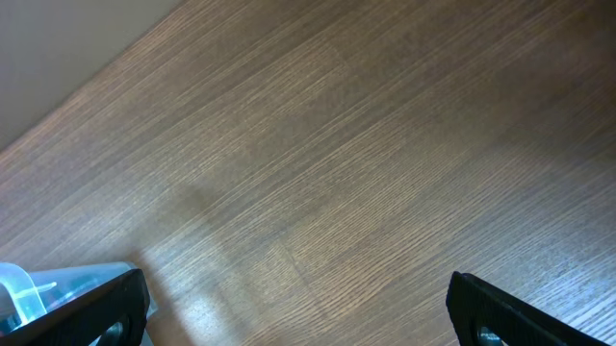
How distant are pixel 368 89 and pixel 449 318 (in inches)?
9.44

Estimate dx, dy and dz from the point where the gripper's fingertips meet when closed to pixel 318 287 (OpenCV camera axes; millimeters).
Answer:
(13, 82, 219)

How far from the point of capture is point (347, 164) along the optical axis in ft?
1.05

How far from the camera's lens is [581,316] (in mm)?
284

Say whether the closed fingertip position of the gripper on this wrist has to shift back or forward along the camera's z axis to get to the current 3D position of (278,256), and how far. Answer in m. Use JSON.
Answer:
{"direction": "forward", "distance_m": 0.226}

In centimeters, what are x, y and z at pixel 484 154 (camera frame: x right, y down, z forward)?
(17.7, -1.7, 30.7)

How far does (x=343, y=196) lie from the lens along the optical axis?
1.047 feet

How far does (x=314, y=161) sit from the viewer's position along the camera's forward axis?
0.33 metres

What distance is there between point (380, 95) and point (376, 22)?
0.08 meters

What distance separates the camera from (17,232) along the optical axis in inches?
14.10

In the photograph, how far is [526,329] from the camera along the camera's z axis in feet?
0.21

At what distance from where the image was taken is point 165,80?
354 millimetres

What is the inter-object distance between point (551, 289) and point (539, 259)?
2.9 centimetres

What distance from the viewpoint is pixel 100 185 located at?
352mm

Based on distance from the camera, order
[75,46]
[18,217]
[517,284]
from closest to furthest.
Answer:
[517,284]
[75,46]
[18,217]

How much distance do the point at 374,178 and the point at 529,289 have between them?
17.7cm

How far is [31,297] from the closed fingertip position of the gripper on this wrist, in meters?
0.23

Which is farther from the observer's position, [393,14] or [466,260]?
[393,14]

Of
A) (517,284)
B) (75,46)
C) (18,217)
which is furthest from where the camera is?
(18,217)

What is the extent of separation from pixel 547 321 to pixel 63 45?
1.363 ft

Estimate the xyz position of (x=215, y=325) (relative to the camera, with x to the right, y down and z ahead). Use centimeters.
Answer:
(-9.4, 16.0, 32.3)

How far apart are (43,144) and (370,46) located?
392 millimetres

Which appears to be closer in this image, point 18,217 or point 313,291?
point 313,291

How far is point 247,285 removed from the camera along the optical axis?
322 mm

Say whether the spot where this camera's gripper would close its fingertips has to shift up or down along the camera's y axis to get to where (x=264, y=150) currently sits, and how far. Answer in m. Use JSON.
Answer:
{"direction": "up", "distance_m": 0.058}

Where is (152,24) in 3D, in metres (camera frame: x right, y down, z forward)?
(-0.177, -0.171, 0.359)

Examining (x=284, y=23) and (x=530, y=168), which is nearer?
(x=530, y=168)
